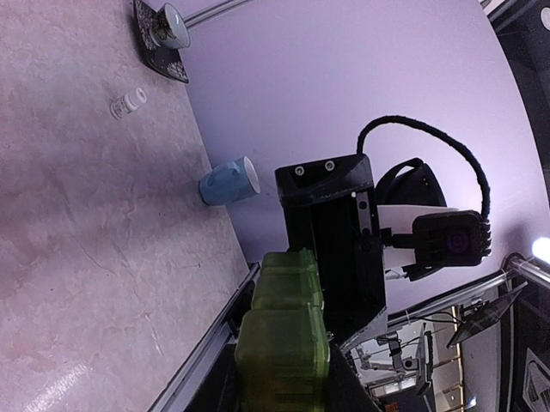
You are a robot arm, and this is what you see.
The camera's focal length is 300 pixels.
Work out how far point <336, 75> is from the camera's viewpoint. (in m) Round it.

0.74 m

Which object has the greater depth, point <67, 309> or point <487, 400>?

Point <487, 400>

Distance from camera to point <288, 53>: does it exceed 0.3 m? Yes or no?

Yes

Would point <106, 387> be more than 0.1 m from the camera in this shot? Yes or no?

Yes

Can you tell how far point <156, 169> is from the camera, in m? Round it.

0.47 m

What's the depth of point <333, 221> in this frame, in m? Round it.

0.22 m

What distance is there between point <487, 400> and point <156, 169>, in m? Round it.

5.48 m

